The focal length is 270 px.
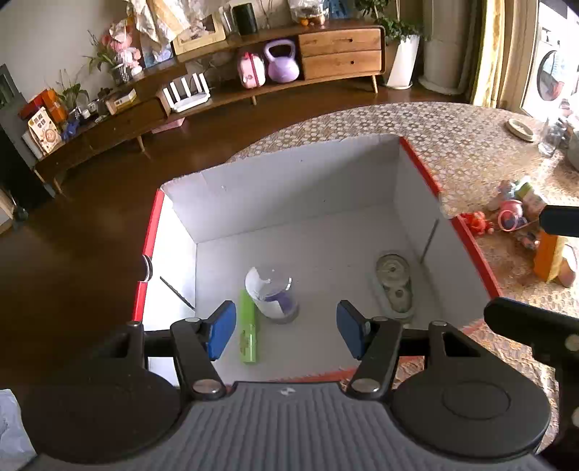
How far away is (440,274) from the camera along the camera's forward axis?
238 millimetres

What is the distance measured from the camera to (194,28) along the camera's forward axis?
120.1 cm

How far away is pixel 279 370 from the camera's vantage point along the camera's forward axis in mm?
244

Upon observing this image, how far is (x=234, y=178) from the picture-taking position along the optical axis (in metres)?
0.284

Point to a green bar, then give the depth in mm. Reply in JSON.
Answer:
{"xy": [248, 328], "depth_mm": 260}

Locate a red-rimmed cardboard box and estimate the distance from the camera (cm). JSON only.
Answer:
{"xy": [423, 170], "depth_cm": 22.8}

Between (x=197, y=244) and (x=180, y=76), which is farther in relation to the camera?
(x=180, y=76)

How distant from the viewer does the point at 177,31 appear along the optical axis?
1.137m

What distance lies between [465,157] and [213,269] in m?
0.442

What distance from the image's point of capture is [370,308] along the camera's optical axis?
0.872 ft

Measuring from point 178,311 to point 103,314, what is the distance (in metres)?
0.948

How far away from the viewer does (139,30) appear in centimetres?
103.6

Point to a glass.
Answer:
(550, 136)

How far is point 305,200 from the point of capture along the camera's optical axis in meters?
0.321

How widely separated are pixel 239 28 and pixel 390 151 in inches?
61.94

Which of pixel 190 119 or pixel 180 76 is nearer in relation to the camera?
pixel 180 76

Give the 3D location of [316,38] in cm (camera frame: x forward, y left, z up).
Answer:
(116.3, -16.4, 109.5)

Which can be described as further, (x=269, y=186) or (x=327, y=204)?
(x=327, y=204)

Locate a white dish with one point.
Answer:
(520, 127)

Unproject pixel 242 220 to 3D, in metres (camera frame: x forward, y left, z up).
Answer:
(0.334, 0.054, 0.026)

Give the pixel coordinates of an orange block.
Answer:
(546,253)

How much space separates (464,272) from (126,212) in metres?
1.440
